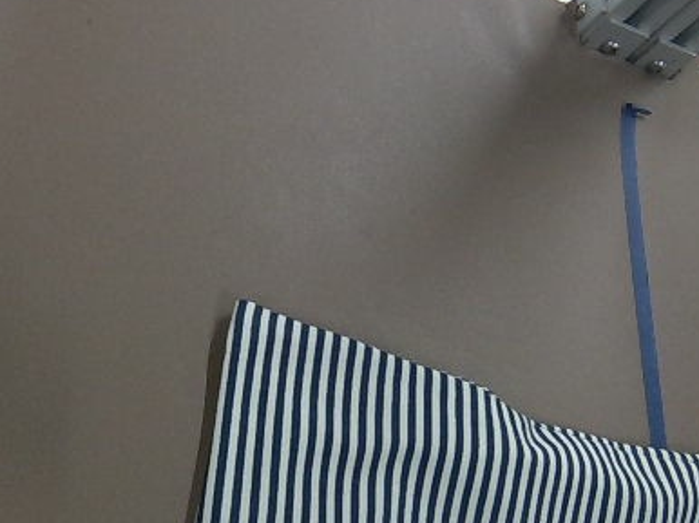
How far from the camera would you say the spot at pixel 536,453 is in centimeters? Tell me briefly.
33.6 cm, roughly.

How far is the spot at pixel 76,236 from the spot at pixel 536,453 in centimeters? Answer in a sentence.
It comes to 19.6 cm.

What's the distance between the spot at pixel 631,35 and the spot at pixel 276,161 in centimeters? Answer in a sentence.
They're about 22.2 cm apart.

